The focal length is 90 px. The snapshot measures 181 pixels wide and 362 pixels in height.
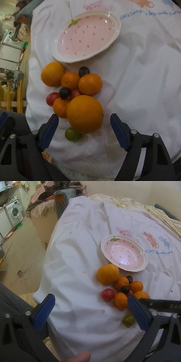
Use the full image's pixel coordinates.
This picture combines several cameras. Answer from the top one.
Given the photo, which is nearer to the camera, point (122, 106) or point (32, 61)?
point (122, 106)

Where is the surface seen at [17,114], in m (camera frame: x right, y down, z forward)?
(-0.289, 0.095, 0.239)

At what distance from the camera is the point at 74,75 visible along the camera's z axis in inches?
6.49

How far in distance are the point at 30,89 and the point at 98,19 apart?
0.969ft

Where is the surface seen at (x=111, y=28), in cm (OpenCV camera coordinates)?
(5.3, -15.0, 16.5)

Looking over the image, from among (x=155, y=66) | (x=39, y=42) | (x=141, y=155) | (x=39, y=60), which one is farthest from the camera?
(x=39, y=42)

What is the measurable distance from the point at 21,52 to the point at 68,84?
2.787m

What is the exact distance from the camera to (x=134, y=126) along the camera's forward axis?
106 mm

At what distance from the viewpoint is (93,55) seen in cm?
14.5

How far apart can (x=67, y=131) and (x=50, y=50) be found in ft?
0.771

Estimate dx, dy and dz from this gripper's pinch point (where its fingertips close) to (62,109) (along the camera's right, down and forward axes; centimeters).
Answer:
(-4.3, -0.6, 1.9)

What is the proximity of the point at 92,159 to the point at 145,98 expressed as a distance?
5.68 inches

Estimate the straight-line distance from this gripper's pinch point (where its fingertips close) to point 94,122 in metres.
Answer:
0.021

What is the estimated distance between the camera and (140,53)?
12.1cm

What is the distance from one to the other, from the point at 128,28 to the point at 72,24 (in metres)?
0.173

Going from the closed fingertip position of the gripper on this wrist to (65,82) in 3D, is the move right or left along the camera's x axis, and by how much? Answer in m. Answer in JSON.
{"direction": "left", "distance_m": 0.042}

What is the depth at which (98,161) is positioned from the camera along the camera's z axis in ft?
0.392

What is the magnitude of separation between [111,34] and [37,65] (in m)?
0.239

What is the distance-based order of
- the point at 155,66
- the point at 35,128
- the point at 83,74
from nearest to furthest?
the point at 155,66, the point at 83,74, the point at 35,128

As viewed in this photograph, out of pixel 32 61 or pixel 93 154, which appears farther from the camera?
pixel 32 61

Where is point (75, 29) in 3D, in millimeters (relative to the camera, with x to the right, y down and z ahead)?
(-45, -190, 216)

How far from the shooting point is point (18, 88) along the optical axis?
3.584 ft

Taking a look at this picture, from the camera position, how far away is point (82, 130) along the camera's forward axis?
0.115m

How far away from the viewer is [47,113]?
184mm

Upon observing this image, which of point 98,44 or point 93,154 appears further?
point 98,44

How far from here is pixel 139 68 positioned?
4.77 inches

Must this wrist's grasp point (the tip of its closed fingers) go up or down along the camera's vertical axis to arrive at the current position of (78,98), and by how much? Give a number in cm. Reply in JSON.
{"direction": "up", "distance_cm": 2.7}
